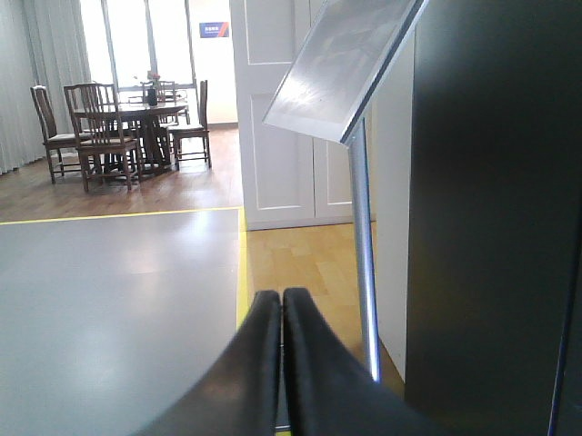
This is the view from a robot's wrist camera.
Between point (561, 191) and point (271, 232), how much farther out is the latter? Roughly is fine.
Answer: About 2323 millimeters.
Between the slanted silver sign pole near (364, 264) and point (292, 229), how much farther out is the latter? Roughly is fine.
Answer: About 2359 millimeters.
Between point (524, 94) and point (58, 328), how much farther out is the latter? Roughly is fine.
Answer: About 1232 millimeters.
What distance separates point (574, 44) from the camera? Roughly is fine.
Answer: About 581 millimeters.
Judge whether point (311, 82) lies more than 930 millimeters away from the camera.
Answer: No.
Give me the direct distance from point (524, 94) to the slanted silver sign pole near (364, 264). Roughly is fine.
Answer: About 368 millimeters.
